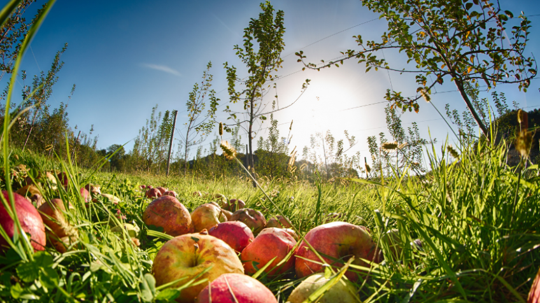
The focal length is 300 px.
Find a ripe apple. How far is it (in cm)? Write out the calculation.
Pixel: (335, 248)
Endpoints: (296, 255), (372, 240)
Span in the image = sqrt((372 - 296)^2 + (255 - 240)^2) = 77 px
Physical span: about 8.0 cm
Distance from the camera = focal length * physical span / span in the image = 300 * 8.0 / 77 = 31.2 cm
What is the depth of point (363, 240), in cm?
30.4
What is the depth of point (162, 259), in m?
0.28
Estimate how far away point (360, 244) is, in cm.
30.3
